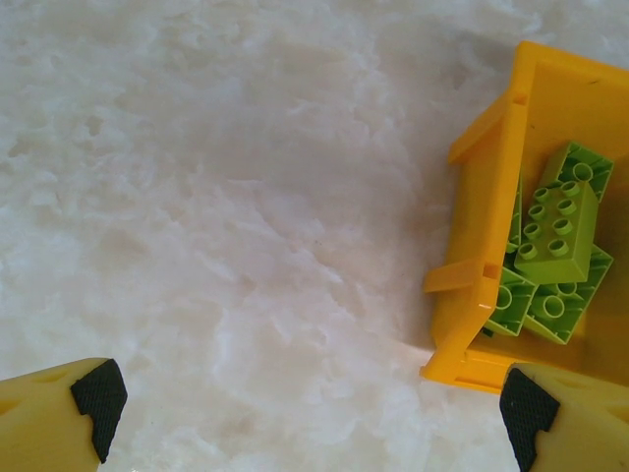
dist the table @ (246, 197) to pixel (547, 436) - 20.7 centimeters
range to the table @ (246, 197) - 25.2 centimeters
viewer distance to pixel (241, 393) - 22.8 centimeters
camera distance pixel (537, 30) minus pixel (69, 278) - 6.0 centimeters
